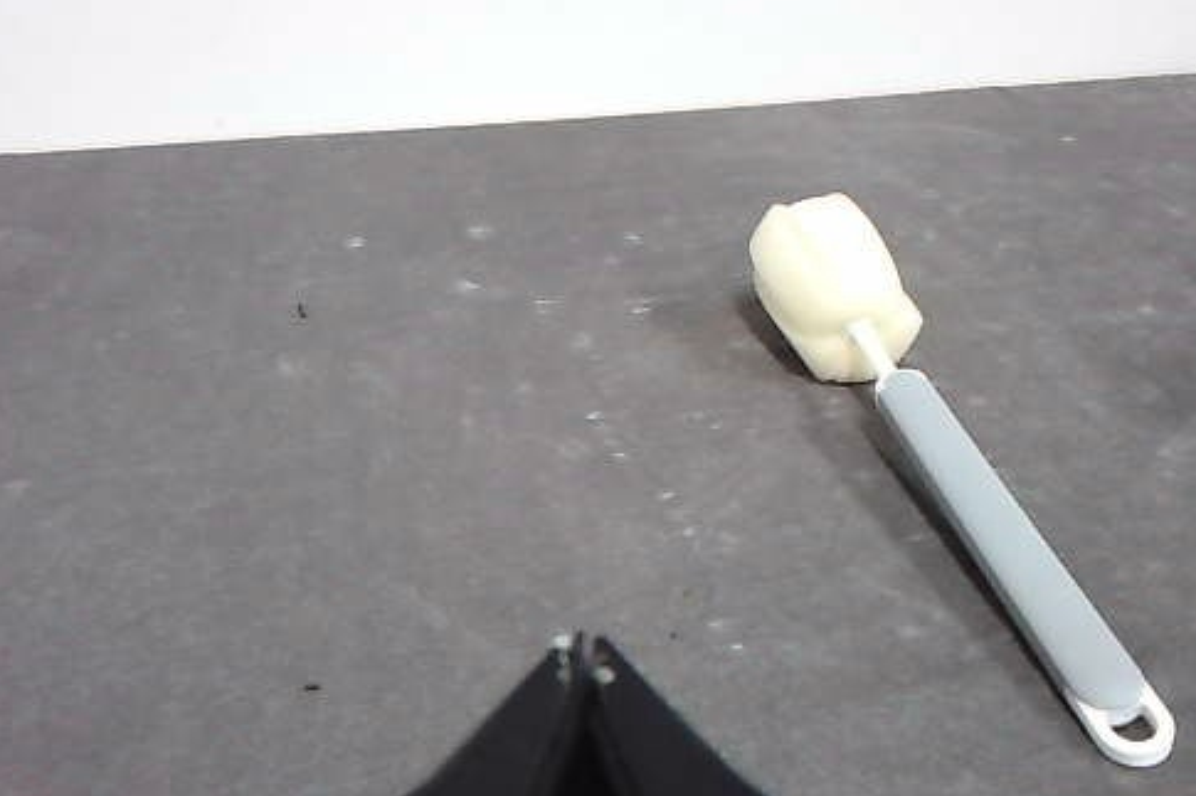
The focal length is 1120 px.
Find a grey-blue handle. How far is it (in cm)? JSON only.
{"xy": [1027, 572], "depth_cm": 31.7}
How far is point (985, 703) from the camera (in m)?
0.298
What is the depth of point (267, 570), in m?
0.348
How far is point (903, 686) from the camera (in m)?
0.303
